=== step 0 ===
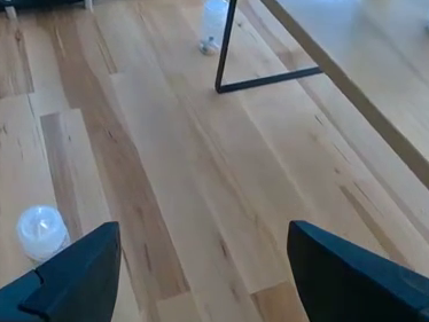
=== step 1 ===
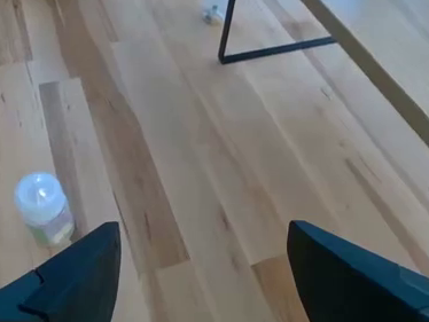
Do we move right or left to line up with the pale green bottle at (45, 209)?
left
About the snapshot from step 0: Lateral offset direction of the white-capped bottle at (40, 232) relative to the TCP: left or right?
left
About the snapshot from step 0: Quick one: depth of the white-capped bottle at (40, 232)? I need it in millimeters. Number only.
258
